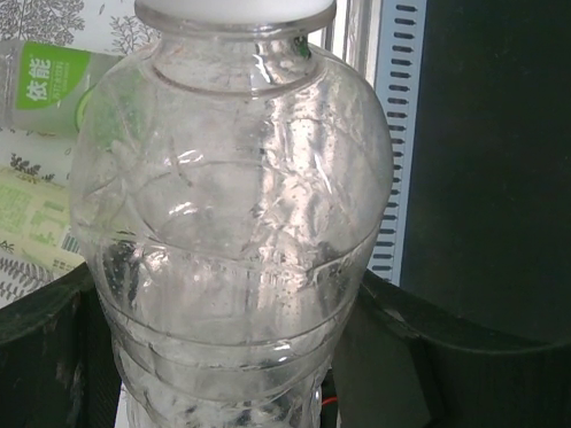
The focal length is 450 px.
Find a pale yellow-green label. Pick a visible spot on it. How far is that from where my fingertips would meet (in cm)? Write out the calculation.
Where the fingertips would meet: at (225, 250), depth ≈ 14.9 cm
Pale yellow-green label: at (17, 212), depth ≈ 27.9 cm
Ahead = object depth - fingertip depth = 27.9 - 14.9 = 13.0 cm
Right of the fingertips ≈ -12.8 cm
Down from the fingertips ≈ -0.7 cm
Distance = √(ahead² + right² + down²) = √(13.0² + (-12.8)² + (-0.7)²) = 18.3 cm
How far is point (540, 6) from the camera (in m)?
0.394
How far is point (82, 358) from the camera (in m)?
0.097
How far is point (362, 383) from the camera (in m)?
0.095
